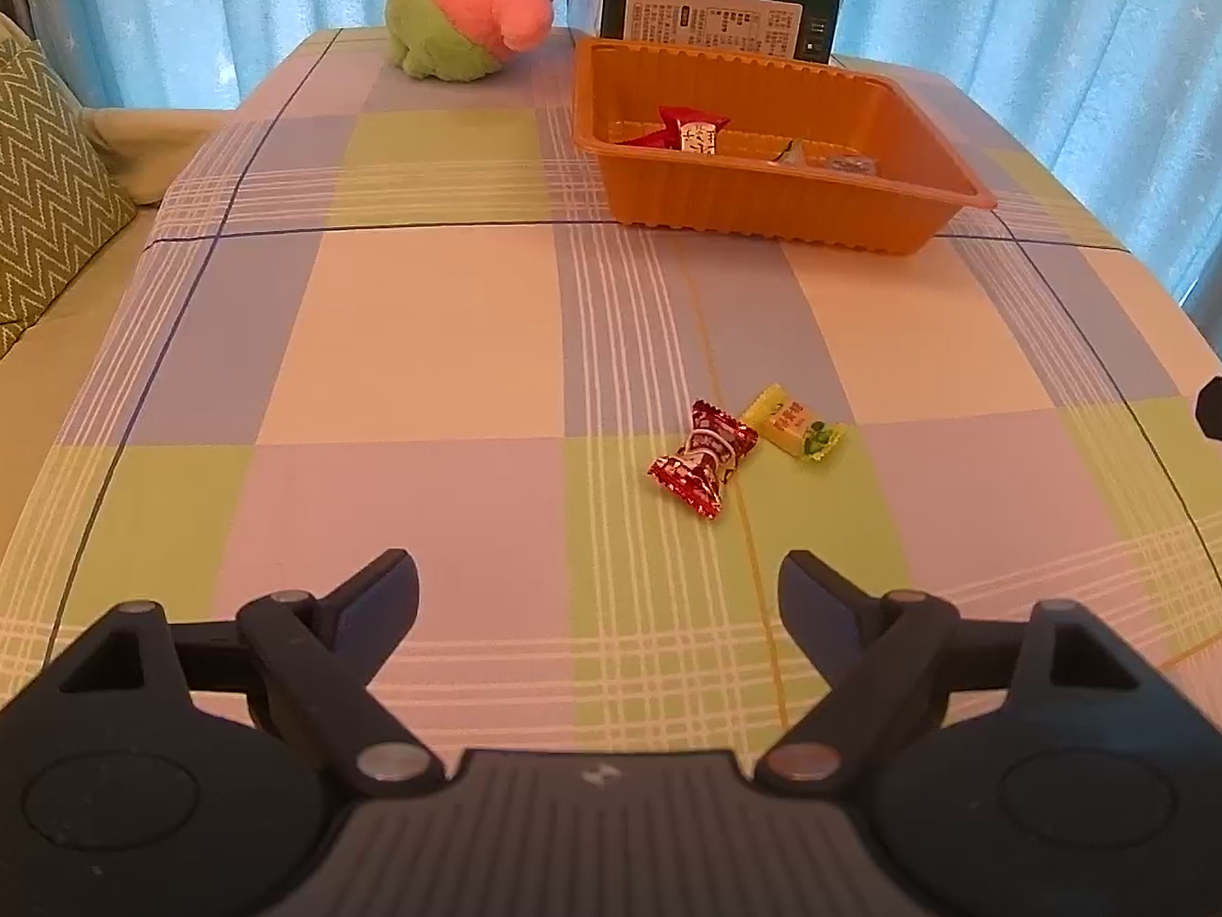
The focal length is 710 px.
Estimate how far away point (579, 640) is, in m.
0.251
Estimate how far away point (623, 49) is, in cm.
50.3
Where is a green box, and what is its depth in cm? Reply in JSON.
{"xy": [718, 14], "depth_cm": 50.6}
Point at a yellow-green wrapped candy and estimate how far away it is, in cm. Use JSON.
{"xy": [794, 424], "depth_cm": 31.9}
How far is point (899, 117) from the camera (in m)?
0.489
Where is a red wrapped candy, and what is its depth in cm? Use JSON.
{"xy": [703, 459], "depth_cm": 29.6}
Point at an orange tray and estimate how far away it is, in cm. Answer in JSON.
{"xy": [901, 215], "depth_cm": 40.6}
